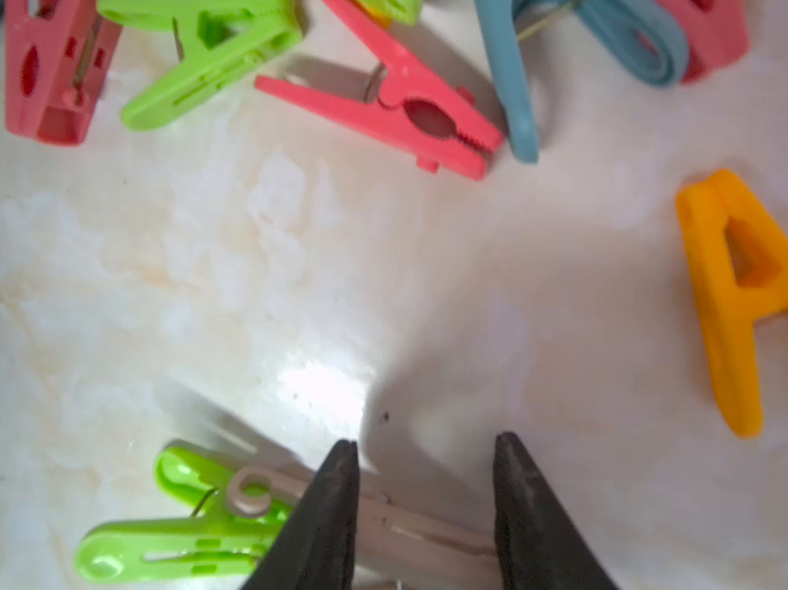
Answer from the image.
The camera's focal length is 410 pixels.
Relative to where the gripper currently aims, the beige clothespin located at (424, 531) lies 0.2 centimetres left and 1.5 centimetres down.
The beige clothespin located at (424, 531) appears at a camera distance of 9.8 centimetres.
